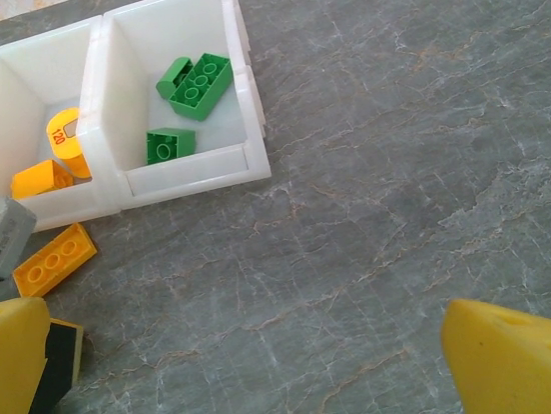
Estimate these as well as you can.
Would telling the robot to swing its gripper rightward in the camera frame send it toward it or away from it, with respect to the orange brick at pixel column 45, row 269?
away from it
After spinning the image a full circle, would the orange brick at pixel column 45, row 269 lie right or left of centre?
left
